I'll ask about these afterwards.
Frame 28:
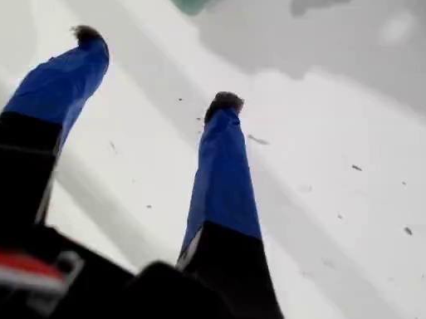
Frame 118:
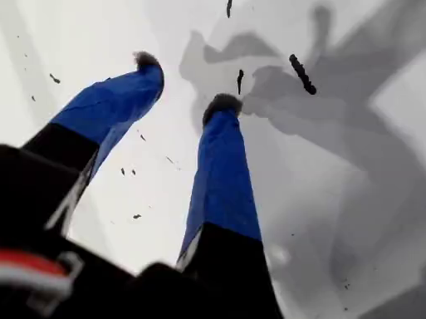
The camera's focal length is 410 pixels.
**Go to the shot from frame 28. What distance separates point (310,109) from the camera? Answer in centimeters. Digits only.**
18.3

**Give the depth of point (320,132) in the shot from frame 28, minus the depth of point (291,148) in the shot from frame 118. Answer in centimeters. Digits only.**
3.0

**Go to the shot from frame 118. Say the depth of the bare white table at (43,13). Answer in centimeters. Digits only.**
24.2

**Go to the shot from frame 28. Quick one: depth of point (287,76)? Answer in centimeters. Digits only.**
18.0

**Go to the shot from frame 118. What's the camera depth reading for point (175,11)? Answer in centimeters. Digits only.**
17.1

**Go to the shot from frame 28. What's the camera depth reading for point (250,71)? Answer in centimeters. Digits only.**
19.0

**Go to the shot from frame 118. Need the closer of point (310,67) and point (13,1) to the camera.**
point (310,67)

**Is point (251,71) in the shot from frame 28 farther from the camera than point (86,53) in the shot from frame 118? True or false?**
False

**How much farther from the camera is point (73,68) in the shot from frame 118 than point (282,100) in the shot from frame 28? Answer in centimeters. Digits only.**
5.0

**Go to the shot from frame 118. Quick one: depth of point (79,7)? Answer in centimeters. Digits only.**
21.6

